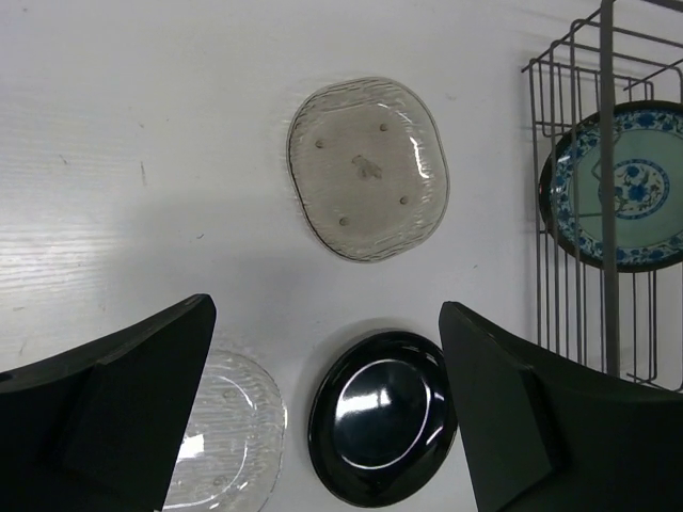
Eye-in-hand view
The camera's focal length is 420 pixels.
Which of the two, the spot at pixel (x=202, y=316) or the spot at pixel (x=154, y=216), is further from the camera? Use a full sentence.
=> Seen from the camera, of the spot at pixel (x=202, y=316) and the spot at pixel (x=154, y=216) the further one is the spot at pixel (x=154, y=216).
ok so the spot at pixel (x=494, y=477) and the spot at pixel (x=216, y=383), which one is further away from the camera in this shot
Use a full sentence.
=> Comparing the spot at pixel (x=494, y=477) with the spot at pixel (x=216, y=383), the object at greater depth is the spot at pixel (x=216, y=383).
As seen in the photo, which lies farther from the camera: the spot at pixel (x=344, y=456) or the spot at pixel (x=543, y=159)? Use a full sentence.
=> For the spot at pixel (x=344, y=456) versus the spot at pixel (x=543, y=159), the deeper object is the spot at pixel (x=543, y=159).
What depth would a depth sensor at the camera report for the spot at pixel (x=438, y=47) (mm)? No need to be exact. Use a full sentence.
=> The depth of the spot at pixel (x=438, y=47) is 384 millimeters.
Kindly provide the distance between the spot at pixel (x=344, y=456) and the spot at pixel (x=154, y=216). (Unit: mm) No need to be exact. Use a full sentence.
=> Measured in 3D, the distance from the spot at pixel (x=344, y=456) to the spot at pixel (x=154, y=216) is 241 millimeters.
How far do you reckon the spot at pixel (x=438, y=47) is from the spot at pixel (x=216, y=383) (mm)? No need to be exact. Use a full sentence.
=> Going straight from the spot at pixel (x=438, y=47) to the spot at pixel (x=216, y=383) covers 348 millimeters.
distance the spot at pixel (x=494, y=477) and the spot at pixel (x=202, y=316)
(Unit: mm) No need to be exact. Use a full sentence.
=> Measured point to point, the spot at pixel (x=494, y=477) and the spot at pixel (x=202, y=316) are 99 millimeters apart.
